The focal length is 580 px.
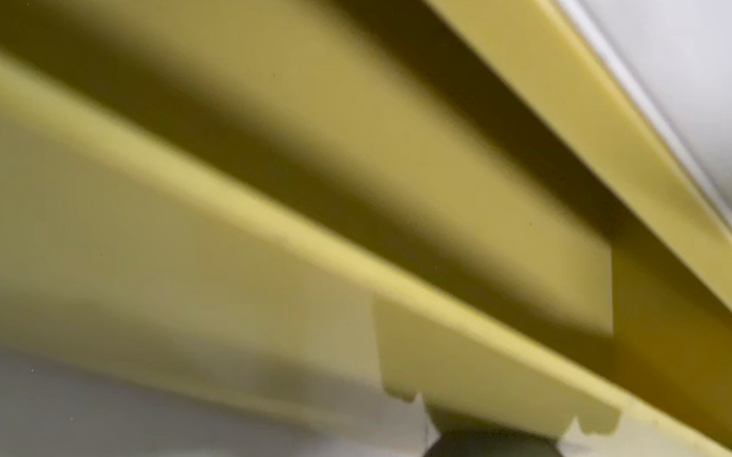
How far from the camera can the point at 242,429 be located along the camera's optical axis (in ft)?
0.344

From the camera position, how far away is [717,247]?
78mm

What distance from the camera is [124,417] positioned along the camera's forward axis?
0.307 ft

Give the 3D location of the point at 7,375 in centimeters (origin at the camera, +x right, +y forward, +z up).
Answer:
(-4.3, 8.6, -1.7)

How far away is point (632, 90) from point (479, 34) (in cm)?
1.7

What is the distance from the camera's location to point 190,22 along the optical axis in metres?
0.104

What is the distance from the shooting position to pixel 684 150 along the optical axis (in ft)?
0.200

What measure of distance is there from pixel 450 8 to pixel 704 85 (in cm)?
2.6

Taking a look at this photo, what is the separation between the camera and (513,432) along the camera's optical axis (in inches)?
3.47

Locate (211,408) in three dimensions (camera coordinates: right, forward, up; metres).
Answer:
(-0.023, 0.102, -0.026)

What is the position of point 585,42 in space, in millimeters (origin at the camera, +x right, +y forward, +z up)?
(21, 50, 16)

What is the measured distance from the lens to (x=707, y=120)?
55mm

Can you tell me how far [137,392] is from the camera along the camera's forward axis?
9.5cm

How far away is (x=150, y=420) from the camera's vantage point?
96 millimetres
